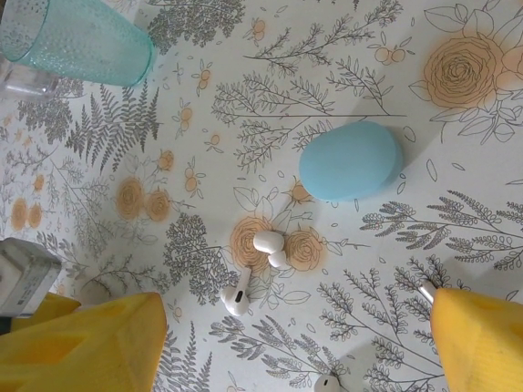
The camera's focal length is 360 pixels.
1. Which direction must the teal cup be moved, horizontally, to be centred in the photograph?
right
2. To be centred horizontally in the shot, must the blue case near <351, 161> move to the right or to the left?
left
3. Relative to where the blue case near <351, 161> is in the frame, is the stemmed bud up or down?
down
4. The blue case near <351, 161> stays where it is. Does the stemmed bud need to be moved left or right to reach it?
right
5. Is the blue case near <351, 161> under 8 centimeters across? Reply YES or NO.
YES
